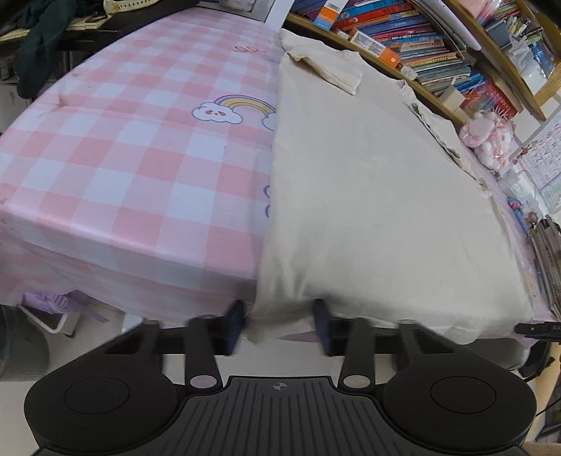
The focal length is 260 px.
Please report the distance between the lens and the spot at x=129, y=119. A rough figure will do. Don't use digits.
Fifteen centimetres
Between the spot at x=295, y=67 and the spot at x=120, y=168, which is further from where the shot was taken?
The spot at x=295, y=67
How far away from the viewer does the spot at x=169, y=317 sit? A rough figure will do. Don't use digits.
Eighteen centimetres
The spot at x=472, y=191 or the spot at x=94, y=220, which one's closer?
The spot at x=94, y=220
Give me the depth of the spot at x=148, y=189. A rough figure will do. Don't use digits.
Thirteen centimetres
